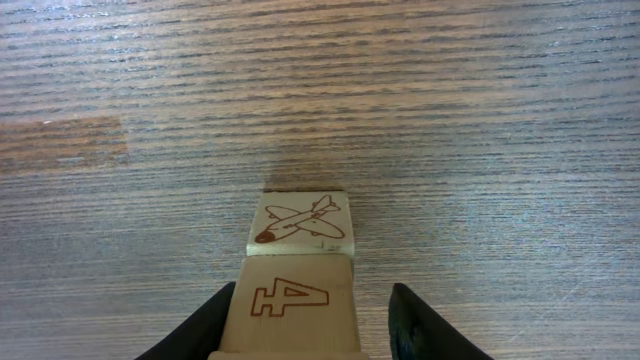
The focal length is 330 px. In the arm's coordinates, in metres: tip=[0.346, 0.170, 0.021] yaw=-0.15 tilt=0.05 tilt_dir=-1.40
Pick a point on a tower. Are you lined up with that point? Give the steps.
Tower: pixel (295, 265)
Going straight down, the gripper lands at: (315, 231)
Gap right in the picture ~ -0.005 m
Gap up in the picture ~ 0.015 m (as if seen from straight overhead; perspective puts the point's pixel below the landing spot)
Picture right, in the arm's axes = (cos(yaw), sin(yaw)) = (cos(-0.15), sin(-0.15)) = (0.989, -0.149)
Picture up, in the arm's axes = (-sin(yaw), cos(yaw)) = (0.149, 0.989)
Move = gap right * picture right + gap up * picture up = -0.005 * (0.989, -0.149) + 0.015 * (0.149, 0.989) = (-0.003, 0.016) m
Goal = tip + move = (0.346, 0.170) + (-0.003, 0.016) = (0.343, 0.186) m
Length of the move = sqrt((-0.003)**2 + 0.016**2) = 0.016 m
Lined up (within 0.02 m)? 0.016 < 0.02, so yes
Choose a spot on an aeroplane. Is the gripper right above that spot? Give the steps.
Aeroplane: pixel (299, 222)
Going straight down, the gripper lands at: (315, 231)
Gap right in the picture ~ -0.005 m
Gap up in the picture ~ 0.018 m
Picture right, in the arm's axes = (cos(yaw), sin(yaw)) = (cos(-0.15), sin(-0.15)) = (0.989, -0.149)
Picture up, in the arm's axes = (-sin(yaw), cos(yaw)) = (0.149, 0.989)
Move = gap right * picture right + gap up * picture up = -0.005 * (0.989, -0.149) + 0.018 * (0.149, 0.989) = (-0.002, 0.019) m
Goal = tip + move = (0.346, 0.170) + (-0.002, 0.019) = (0.344, 0.189) m
Length of the move = sqrt((-0.002)**2 + 0.019**2) = 0.019 m
Lined up (within 0.02 m)? 0.019 < 0.02, so yes
